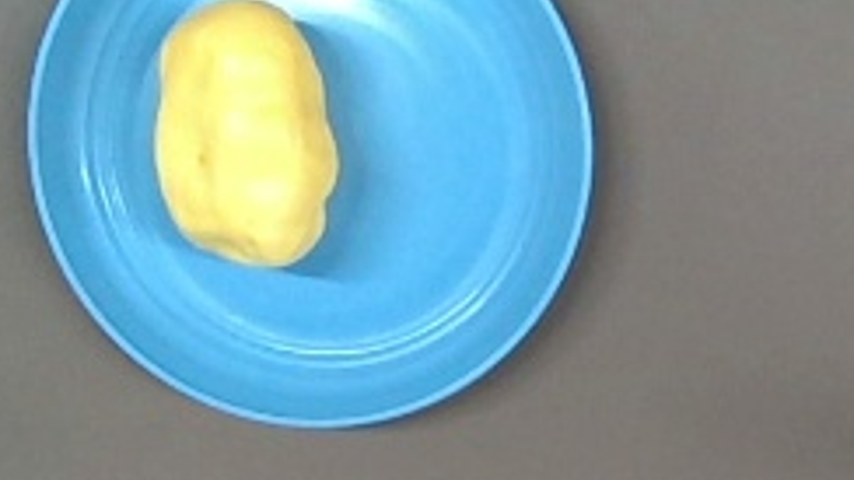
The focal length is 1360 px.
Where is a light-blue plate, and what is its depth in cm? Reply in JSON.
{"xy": [442, 47], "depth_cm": 48.2}
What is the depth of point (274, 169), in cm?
44.7
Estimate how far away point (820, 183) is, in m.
0.494
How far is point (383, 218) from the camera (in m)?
0.495
